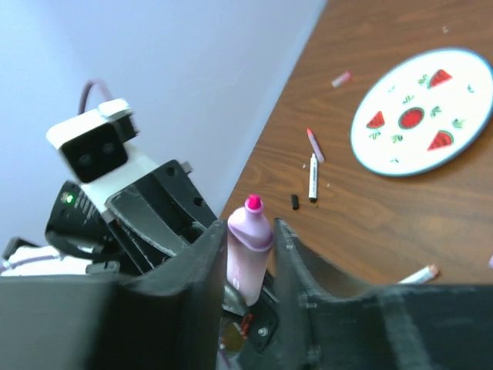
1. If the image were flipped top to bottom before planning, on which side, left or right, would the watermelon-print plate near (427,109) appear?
right
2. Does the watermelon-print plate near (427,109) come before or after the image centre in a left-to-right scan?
after
